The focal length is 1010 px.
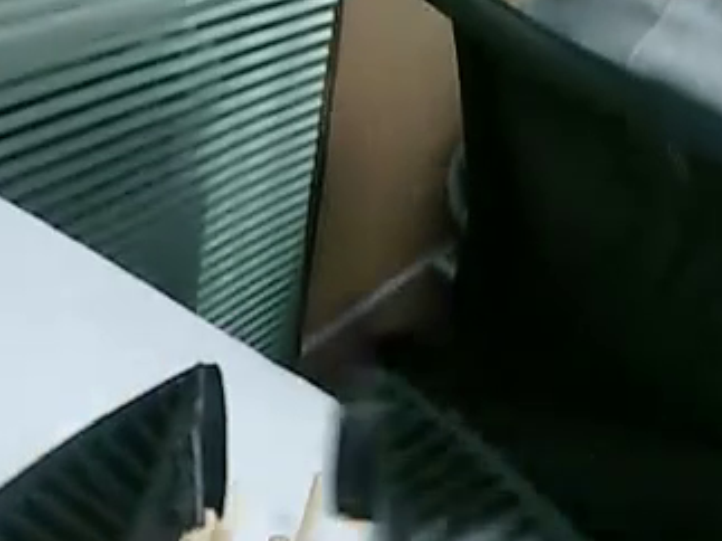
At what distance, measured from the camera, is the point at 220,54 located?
3.255 ft

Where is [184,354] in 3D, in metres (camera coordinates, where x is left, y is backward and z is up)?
(0.104, -0.589, -0.050)

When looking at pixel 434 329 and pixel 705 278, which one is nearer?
pixel 705 278

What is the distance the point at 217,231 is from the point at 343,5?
0.28m

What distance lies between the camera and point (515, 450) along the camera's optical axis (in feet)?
2.59

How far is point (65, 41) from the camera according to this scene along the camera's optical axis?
2.759 ft

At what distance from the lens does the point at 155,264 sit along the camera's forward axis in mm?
1040

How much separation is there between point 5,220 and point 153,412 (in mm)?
588

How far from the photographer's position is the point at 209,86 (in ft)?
3.28

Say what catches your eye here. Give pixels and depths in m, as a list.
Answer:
- black office chair (669, 356): 0.683 m

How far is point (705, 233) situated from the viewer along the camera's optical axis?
617 mm

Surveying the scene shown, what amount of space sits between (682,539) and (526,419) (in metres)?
0.14

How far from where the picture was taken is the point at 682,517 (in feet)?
2.38

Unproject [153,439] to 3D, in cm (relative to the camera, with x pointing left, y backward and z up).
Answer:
(2.4, -11.8, -2.0)

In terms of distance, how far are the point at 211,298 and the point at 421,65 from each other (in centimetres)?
36.4

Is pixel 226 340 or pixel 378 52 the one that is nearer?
pixel 226 340

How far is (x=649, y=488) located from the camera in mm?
735

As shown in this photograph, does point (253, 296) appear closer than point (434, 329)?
No
